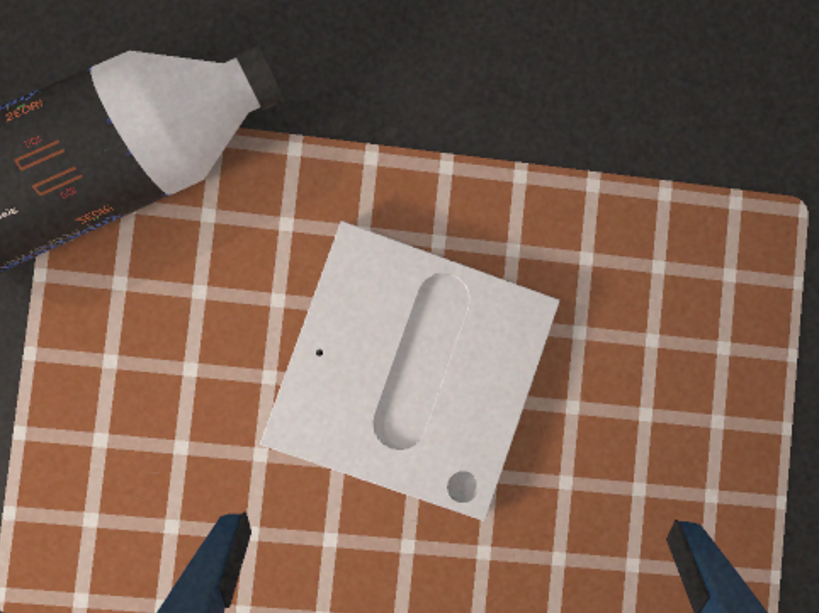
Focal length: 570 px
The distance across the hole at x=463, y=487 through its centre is 1.8 cm.
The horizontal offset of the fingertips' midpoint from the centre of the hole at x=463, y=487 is 4.1 cm.
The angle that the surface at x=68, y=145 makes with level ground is 17 deg.
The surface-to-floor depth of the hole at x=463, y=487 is 0.8 cm.
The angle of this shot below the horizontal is 84 deg.
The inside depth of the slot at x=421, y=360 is 0.5 cm.
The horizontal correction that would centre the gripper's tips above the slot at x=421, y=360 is 3.9 cm.
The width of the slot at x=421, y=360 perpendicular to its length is 3.1 cm.
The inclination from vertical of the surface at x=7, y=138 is 84 deg.
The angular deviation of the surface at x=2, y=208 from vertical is 51 deg.
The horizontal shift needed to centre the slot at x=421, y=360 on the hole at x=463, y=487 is 7.6 cm.
